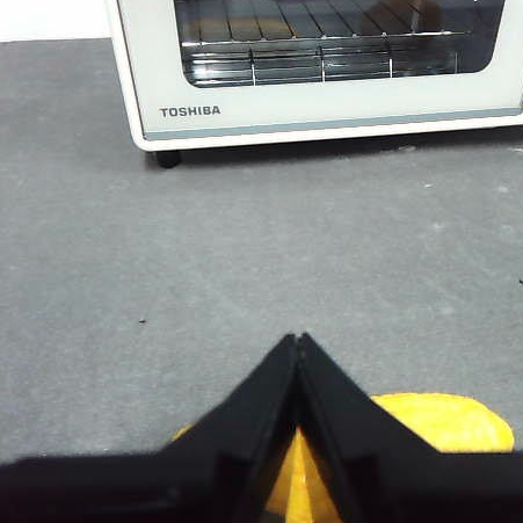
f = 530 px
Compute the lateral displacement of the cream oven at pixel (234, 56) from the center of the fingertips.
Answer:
The off-center distance of the cream oven from the gripper centerline is 4.3 cm to the left.
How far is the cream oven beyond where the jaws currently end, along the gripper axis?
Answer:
The forward distance from the fingertips along the tool axis to the cream oven is 27.6 cm.
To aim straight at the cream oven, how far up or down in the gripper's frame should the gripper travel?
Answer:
In the eye-in-hand camera, the up/down gap between the gripper's aim and the cream oven is 6.6 cm up.
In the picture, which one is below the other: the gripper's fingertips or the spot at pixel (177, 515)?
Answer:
In the picture, the spot at pixel (177, 515) is below the gripper's fingertips.
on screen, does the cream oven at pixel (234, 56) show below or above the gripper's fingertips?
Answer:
In the camera image, the cream oven at pixel (234, 56) is above the gripper's fingertips.
